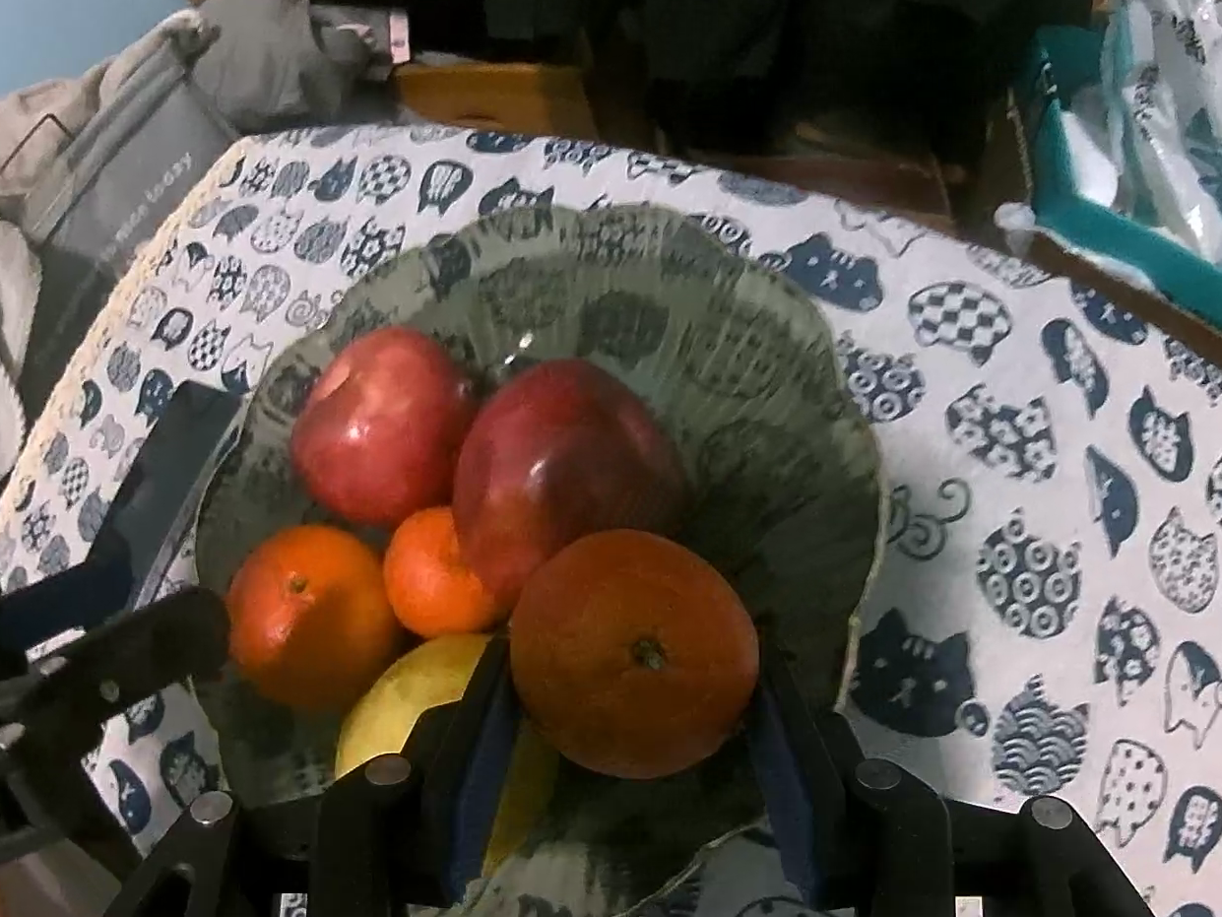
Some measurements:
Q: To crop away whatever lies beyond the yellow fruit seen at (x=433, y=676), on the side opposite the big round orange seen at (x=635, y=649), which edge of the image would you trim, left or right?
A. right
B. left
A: B
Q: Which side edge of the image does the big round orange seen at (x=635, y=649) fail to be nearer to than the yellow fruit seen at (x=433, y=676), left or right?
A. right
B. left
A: B
